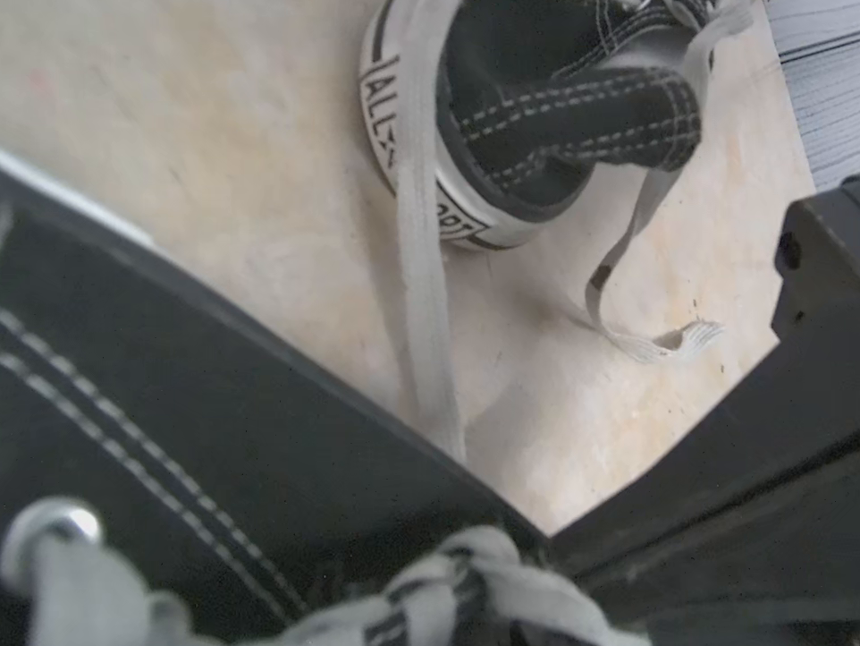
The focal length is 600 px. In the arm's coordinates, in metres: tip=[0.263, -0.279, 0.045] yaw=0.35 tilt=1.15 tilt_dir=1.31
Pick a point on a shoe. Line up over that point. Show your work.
Shoe: pixel (556, 23)
Going straight down, the gripper lands at: (375, 625)
Offset right in the picture ≈ 0.016 m
Offset up in the picture ≈ 0.127 m
Picture right, in the arm's axes = (cos(yaw), sin(yaw)) = (cos(0.35), sin(0.35)) = (0.939, 0.343)
Picture up, in the arm's axes = (-sin(yaw), cos(yaw)) = (-0.343, 0.939)
Move = offset right * picture right + offset up * picture up = 0.016 * (0.939, 0.343) + 0.127 * (-0.343, 0.939) = (-0.029, 0.125) m
New position = tip + move = (0.263, -0.279) + (-0.029, 0.125) = (0.234, -0.154) m
Distance to move = sqrt((-0.029)^2 + 0.125^2) = 0.128 m
Lined up before moving (within 0.02 m)? 0.128 >= 0.02, so no
